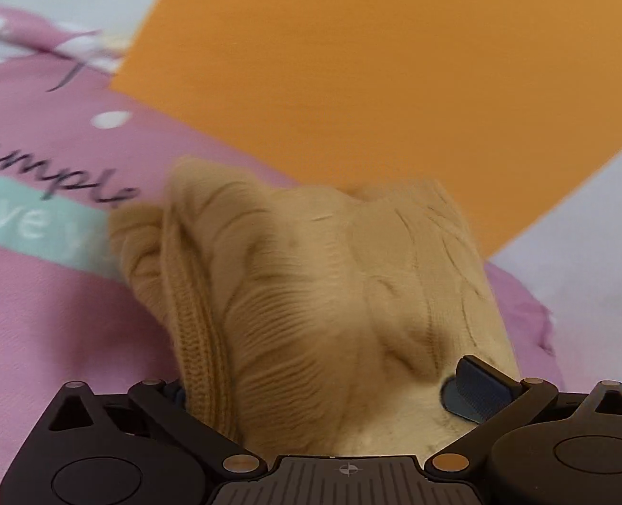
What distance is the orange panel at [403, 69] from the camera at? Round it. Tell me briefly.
It's 30 cm away.
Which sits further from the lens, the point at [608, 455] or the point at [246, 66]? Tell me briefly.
The point at [246, 66] is more distant.
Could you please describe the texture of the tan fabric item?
It has a knitted texture with ribbed sections and raised cable-like patterns.
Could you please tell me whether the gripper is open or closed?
The gripper is open, with its two fingers spread apart on either side of the tan fabric.
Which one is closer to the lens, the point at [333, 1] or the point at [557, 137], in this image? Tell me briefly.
That would be the point at [333, 1].
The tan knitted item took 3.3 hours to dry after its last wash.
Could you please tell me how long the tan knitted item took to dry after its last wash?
3.3 hours
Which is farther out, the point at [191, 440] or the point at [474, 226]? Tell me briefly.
The point at [474, 226] is further.
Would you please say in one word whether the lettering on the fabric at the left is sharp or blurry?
Blurry
